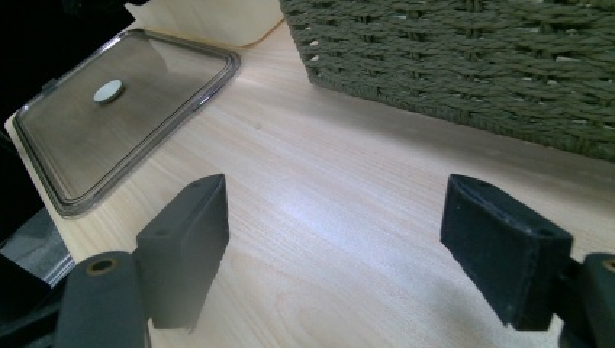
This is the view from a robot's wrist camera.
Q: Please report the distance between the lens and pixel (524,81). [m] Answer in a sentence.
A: Seen from the camera, pixel (524,81) lies at a depth of 0.132 metres.
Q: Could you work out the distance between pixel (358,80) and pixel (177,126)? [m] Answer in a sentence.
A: A straight line from pixel (358,80) to pixel (177,126) would be 0.160 metres long.
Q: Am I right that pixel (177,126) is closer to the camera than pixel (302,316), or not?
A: nope
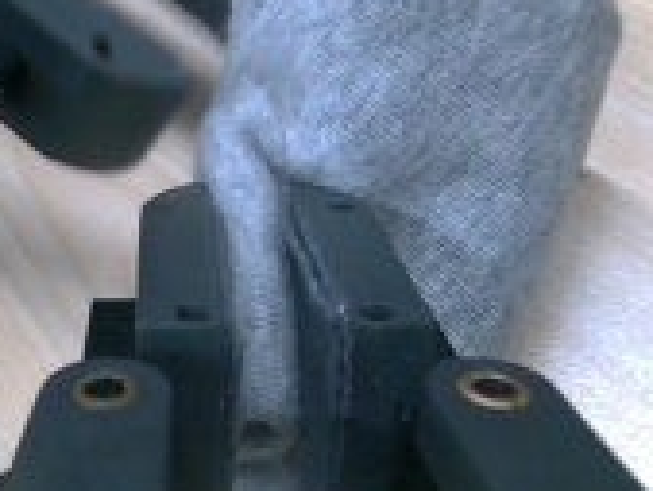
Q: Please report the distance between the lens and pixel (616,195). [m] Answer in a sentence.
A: Seen from the camera, pixel (616,195) lies at a depth of 0.133 metres.
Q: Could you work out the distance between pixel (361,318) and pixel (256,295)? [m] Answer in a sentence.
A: A straight line from pixel (361,318) to pixel (256,295) would be 0.016 metres long.
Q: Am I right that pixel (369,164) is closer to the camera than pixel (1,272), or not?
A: yep
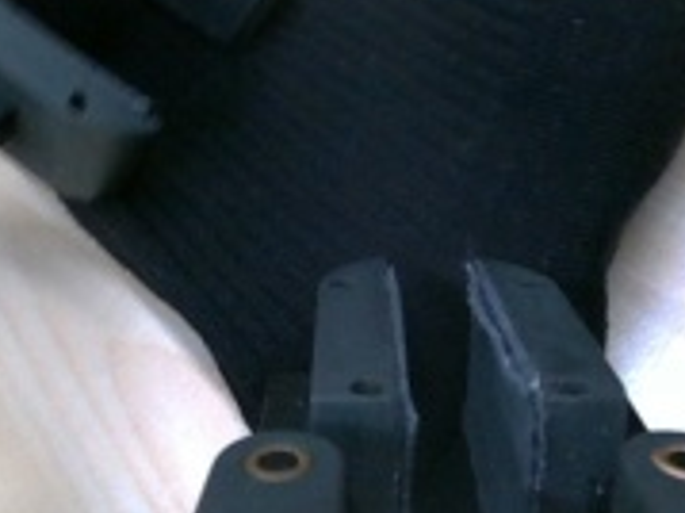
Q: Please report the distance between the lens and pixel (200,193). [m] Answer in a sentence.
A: Seen from the camera, pixel (200,193) lies at a depth of 0.137 metres.
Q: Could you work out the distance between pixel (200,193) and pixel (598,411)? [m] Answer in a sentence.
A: A straight line from pixel (200,193) to pixel (598,411) would be 0.084 metres long.
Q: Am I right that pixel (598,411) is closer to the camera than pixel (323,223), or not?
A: yep
